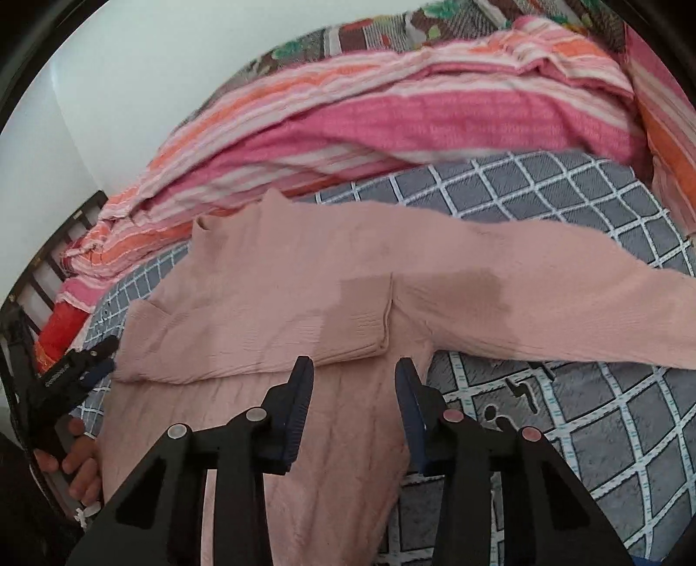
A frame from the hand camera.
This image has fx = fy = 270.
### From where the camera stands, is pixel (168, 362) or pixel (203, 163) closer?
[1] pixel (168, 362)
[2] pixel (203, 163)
[1]

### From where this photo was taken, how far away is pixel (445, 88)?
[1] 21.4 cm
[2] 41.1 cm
[1]

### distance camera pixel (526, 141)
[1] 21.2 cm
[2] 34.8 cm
[1]

